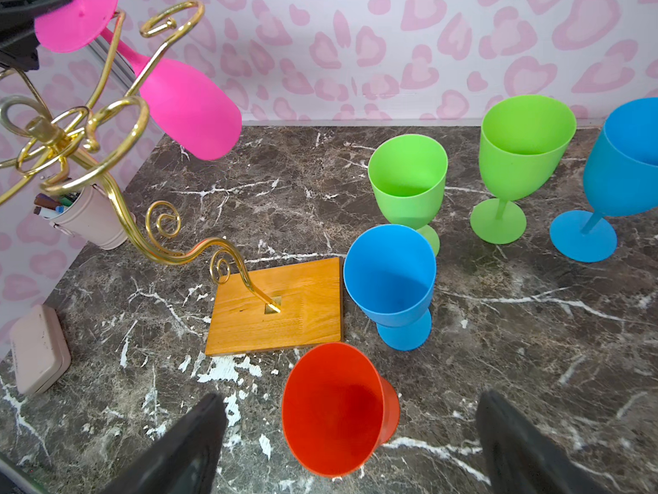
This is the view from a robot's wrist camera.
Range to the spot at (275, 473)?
about 35.8 cm
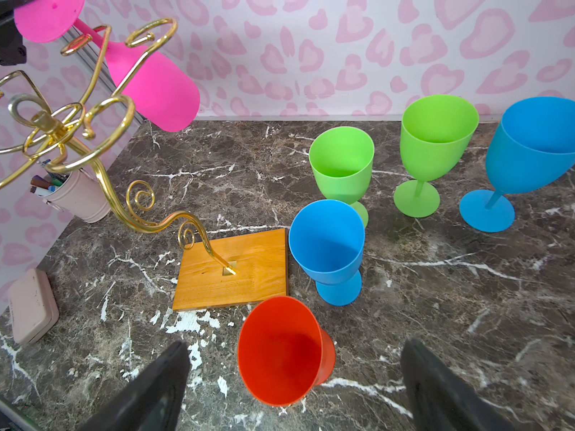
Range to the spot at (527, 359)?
about 29.1 cm
